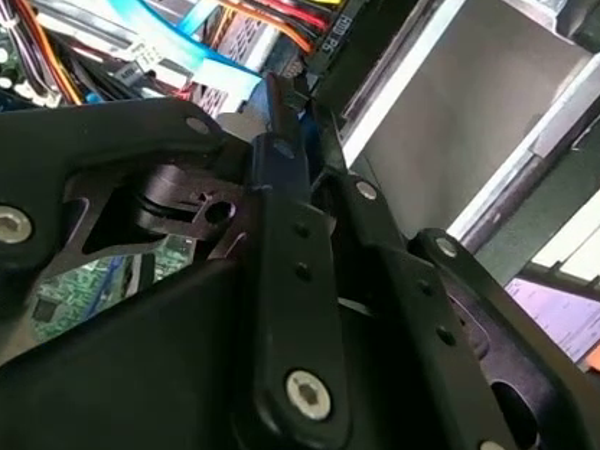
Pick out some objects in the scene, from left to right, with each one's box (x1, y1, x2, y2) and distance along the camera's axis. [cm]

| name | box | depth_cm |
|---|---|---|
| green circuit board | [33, 237, 192, 342] | 38.9 |
| black cable bundle | [52, 33, 141, 101] | 25.2 |

